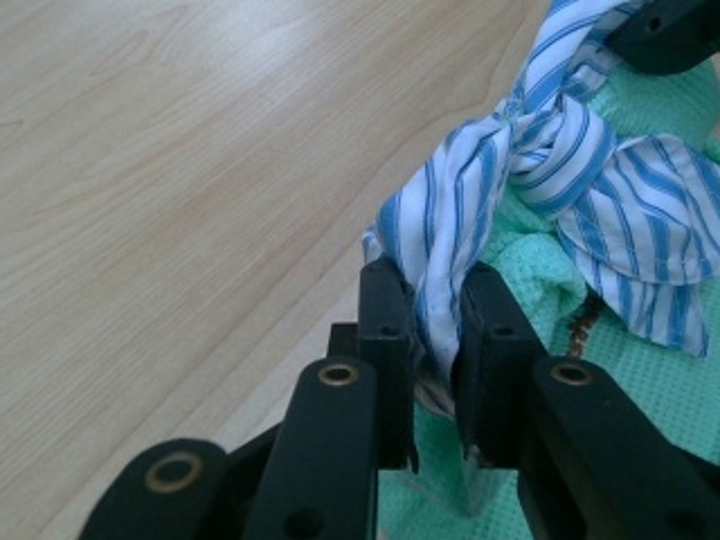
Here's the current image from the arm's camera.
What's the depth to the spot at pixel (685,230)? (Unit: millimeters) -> 125 mm
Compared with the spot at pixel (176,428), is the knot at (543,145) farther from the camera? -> No
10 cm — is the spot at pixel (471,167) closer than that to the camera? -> Yes
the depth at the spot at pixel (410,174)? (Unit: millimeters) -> 197 mm
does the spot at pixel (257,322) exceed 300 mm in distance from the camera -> No
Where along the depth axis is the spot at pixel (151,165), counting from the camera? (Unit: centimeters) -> 21 cm
